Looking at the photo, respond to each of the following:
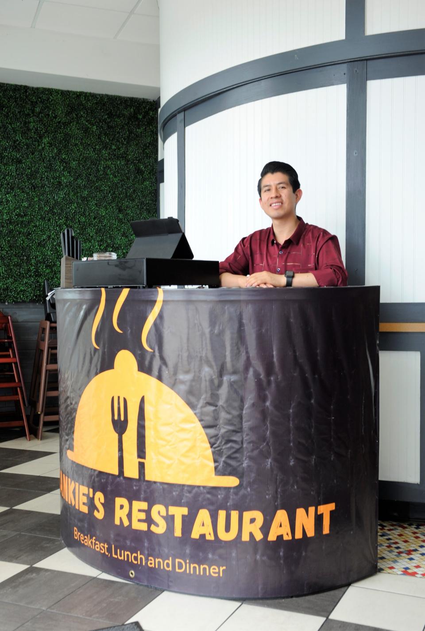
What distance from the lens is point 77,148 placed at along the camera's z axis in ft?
18.4

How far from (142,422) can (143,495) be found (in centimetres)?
25

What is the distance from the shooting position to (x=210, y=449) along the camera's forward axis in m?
2.02

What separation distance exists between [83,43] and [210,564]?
4.66 metres

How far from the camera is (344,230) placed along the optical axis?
2.94 metres

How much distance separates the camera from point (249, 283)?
2410mm

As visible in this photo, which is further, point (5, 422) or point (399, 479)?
point (5, 422)

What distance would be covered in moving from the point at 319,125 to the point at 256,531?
1913 millimetres

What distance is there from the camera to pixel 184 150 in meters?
3.61

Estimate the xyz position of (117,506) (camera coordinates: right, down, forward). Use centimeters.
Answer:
(-33, 67, 216)

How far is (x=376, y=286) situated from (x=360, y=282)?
65cm

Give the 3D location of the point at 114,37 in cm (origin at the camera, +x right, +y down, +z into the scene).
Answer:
(-84, -241, 535)

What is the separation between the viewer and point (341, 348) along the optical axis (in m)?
2.12

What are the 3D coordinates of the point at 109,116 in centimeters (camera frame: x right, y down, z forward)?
(-95, -184, 573)

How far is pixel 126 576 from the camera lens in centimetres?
216

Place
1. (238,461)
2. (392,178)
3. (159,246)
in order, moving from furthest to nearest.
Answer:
(392,178), (159,246), (238,461)

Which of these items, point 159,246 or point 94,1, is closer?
point 159,246

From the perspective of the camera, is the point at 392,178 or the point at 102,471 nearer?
the point at 102,471

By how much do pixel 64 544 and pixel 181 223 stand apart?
6.22 feet

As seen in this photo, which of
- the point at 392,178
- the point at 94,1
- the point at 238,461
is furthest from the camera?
the point at 94,1

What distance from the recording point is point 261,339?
6.64ft

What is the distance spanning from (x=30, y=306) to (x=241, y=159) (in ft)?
9.68

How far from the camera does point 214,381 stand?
203 centimetres
